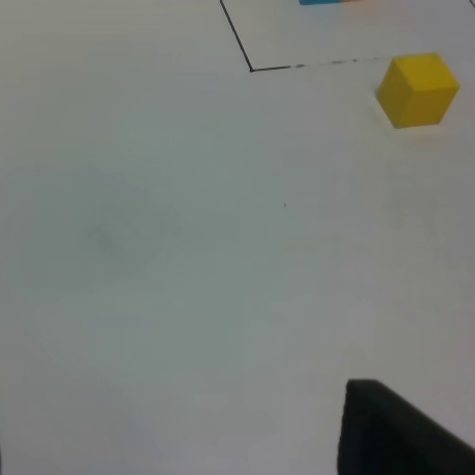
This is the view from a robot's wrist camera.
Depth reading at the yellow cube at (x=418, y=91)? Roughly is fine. Estimated at 450 millimetres.
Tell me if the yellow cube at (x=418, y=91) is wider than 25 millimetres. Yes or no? Yes.
